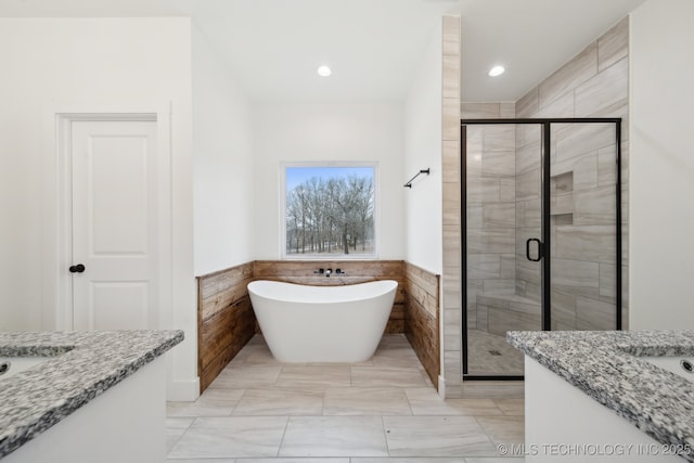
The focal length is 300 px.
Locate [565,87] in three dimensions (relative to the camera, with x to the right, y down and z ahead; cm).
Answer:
(192, -127, 262)

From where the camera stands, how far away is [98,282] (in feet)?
6.90

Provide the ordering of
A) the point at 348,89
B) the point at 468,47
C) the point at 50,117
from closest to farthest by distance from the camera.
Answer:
the point at 50,117 < the point at 468,47 < the point at 348,89

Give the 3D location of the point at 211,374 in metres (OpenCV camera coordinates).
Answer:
(-1.02, 1.09, 2.26)

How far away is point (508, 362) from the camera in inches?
87.7

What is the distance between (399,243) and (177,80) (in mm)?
2508

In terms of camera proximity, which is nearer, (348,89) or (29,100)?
(29,100)

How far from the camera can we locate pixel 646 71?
1.93 meters

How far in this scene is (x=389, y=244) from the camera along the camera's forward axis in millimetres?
3395

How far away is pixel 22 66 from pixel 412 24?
2.72 meters

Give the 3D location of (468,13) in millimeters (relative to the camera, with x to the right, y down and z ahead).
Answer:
(828, -1479, 2021)

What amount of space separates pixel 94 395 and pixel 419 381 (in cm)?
215

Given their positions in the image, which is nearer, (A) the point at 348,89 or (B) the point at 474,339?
(B) the point at 474,339

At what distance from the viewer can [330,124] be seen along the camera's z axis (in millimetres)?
3350

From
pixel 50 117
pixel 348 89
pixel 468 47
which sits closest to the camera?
pixel 50 117

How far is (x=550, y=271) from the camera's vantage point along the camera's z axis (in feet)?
7.22

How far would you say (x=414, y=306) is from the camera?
2.86 m

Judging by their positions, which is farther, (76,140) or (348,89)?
(348,89)

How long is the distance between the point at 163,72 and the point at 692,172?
11.1ft

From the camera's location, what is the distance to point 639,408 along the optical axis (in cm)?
52

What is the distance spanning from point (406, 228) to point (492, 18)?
191cm

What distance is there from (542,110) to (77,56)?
3.87 m

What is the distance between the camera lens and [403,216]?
11.0 ft
